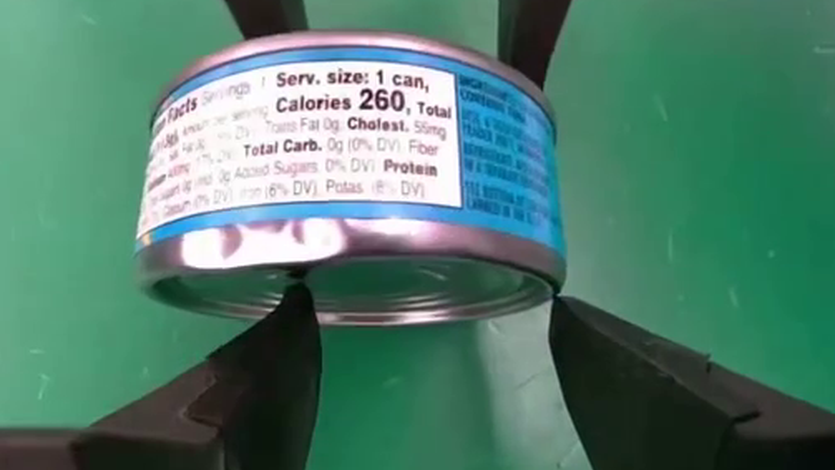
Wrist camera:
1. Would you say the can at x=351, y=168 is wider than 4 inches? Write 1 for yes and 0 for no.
0
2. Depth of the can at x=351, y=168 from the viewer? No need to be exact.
About 8 centimeters.
